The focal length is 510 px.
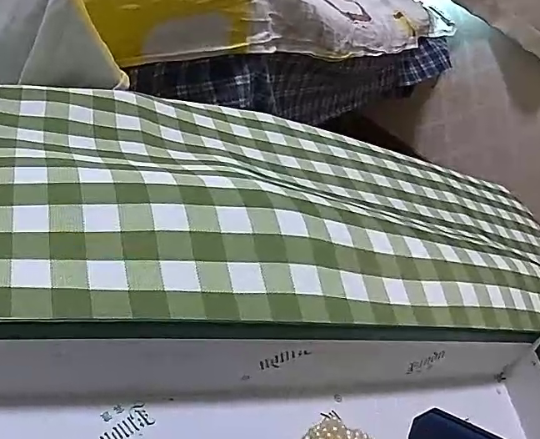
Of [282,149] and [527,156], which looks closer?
[282,149]

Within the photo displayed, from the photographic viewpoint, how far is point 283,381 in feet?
0.56

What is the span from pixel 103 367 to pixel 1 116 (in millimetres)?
191

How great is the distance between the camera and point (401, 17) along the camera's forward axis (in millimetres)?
1124

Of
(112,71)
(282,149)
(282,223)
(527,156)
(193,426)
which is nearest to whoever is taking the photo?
(193,426)

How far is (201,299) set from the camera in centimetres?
19.6

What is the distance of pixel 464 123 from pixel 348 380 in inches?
61.91

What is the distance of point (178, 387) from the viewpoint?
0.502 feet

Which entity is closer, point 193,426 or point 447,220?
point 193,426

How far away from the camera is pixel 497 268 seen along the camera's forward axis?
0.32 m

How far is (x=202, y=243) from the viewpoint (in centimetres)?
21.3

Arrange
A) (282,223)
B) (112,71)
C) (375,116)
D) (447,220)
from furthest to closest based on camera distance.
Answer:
1. (375,116)
2. (447,220)
3. (112,71)
4. (282,223)

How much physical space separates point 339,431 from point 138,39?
308 mm

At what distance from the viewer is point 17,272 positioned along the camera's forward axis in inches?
6.73

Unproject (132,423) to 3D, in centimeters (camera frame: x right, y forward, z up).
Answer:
(-4.0, 14.2, -6.1)

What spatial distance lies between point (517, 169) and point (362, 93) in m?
0.79

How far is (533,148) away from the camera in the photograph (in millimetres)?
1491

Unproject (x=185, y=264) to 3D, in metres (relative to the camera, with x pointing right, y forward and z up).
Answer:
(-0.034, 0.204, -0.018)

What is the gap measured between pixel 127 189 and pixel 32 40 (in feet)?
0.52

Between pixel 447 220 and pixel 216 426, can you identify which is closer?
pixel 216 426

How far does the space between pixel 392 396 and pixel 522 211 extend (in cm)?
41.7

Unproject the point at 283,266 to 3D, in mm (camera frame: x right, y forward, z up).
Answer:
(6, 223, -20)

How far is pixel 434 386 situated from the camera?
0.21m
